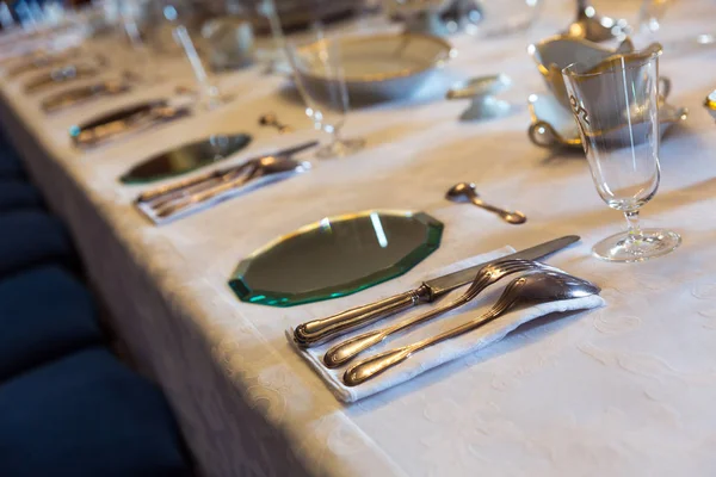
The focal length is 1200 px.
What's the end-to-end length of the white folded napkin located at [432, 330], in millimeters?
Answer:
201 mm, roughly.
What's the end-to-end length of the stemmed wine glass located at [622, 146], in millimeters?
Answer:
153 mm, roughly.
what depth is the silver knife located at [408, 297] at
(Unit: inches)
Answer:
35.1 in.
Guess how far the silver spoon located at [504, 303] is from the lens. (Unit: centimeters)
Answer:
85.2 cm.
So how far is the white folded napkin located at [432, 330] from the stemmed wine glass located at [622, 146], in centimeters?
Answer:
About 20.1 cm, straight-line.
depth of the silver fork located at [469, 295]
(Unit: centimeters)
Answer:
The silver fork located at [469, 295] sits about 87.7 cm away.
